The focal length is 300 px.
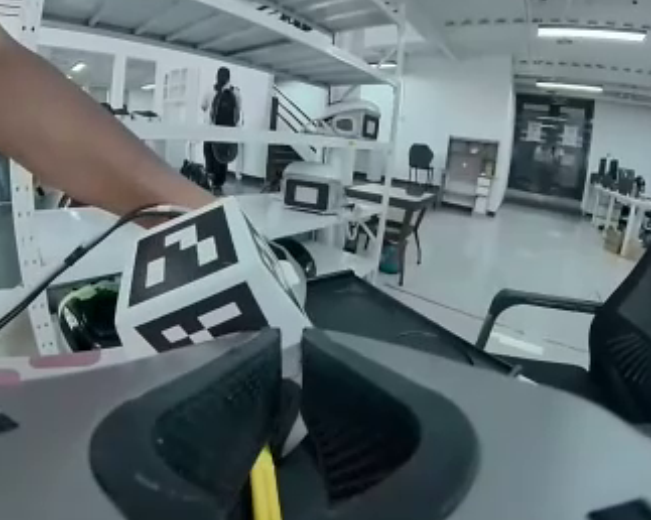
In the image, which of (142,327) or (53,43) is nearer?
(142,327)

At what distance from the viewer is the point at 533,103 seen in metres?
4.972

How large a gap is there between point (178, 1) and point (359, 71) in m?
1.115

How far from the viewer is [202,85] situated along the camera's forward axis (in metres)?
4.317

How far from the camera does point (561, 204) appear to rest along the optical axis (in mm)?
5396

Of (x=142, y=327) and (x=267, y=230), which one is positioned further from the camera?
(x=267, y=230)

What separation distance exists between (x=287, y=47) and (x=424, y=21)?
3200 mm

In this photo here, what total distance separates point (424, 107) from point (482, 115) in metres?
1.049

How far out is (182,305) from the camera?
11.4cm

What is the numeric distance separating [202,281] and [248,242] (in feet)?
0.086

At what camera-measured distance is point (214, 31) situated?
0.961 meters

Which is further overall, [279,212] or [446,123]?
[446,123]

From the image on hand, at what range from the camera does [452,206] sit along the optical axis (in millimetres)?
5365

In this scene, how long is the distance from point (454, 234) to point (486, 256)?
26.53 inches

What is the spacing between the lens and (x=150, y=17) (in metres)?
0.757

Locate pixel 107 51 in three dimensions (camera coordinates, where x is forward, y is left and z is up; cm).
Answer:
(414.4, 436.4, 397.4)

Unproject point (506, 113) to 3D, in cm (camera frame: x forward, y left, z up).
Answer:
(443.5, -317.9, 229.9)

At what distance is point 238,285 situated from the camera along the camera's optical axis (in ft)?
0.388

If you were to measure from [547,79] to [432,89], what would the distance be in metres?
2.269

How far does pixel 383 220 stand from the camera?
217.4cm

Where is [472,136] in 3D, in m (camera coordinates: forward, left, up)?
(4.805, -2.639, 2.037)

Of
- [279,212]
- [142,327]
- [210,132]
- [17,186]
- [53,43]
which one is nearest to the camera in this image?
[142,327]

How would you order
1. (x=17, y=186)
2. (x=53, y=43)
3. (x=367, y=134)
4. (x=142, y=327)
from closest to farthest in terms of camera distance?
1. (x=142, y=327)
2. (x=17, y=186)
3. (x=367, y=134)
4. (x=53, y=43)
